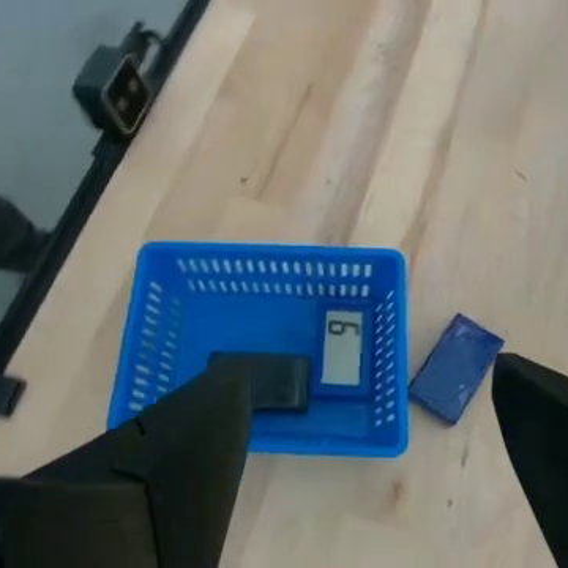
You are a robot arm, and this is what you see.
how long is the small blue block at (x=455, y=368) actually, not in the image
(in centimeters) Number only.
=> 5.9
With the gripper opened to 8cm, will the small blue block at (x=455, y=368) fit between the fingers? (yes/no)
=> Yes.
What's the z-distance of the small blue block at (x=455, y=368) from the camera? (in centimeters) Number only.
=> 30.6
